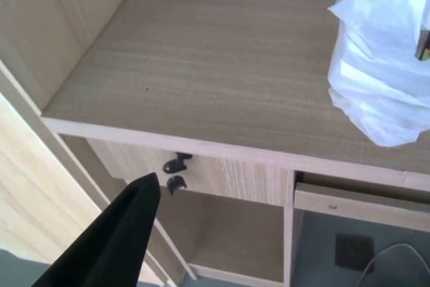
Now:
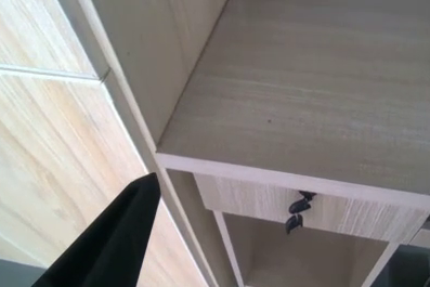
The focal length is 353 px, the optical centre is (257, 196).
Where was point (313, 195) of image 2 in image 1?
[189, 156]
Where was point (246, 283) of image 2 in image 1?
[189, 261]
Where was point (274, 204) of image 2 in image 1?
[163, 168]
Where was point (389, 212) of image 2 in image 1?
[260, 173]
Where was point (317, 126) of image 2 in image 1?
[188, 92]
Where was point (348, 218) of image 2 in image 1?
[230, 180]
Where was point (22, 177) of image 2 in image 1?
out of view
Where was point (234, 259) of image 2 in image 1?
[164, 233]
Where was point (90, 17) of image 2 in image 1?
out of view
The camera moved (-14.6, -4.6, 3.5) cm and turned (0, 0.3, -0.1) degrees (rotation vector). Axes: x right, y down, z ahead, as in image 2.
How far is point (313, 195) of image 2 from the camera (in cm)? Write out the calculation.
Same point in image 1: (189, 156)
Lens distortion: small
With the camera's turn undone = (189, 156) rotated by (0, -0.3, 0.1) degrees = (187, 156)
Disparity in x = 187 - 313 = -126 px
Pixels from centre = 187 - 257 = -70 px
Depth = (focal length · move right - pixels from centre · move ahead) / disparity = (353 · (-14.6) - (-70) · 3.5) / (-126) = (-5153.8 - (-245)) / (-126) = -4908.8 / (-126) = 39.0 cm
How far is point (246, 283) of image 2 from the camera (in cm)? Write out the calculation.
Same point in image 1: (189, 261)
Lens distortion: small
With the camera's turn undone = (189, 261) rotated by (0, -0.3, 0.1) degrees = (187, 261)
Disparity in x = 187 - 246 = -59 px
Pixels from centre = 187 - 257 = -70 px
Depth = (focal length · move right - pixels from centre · move ahead) / disparity = (353 · (-14.6) - (-70) · 3.5) / (-59) = (-5153.8 - (-245)) / (-59) = -4908.8 / (-59) = 83.2 cm
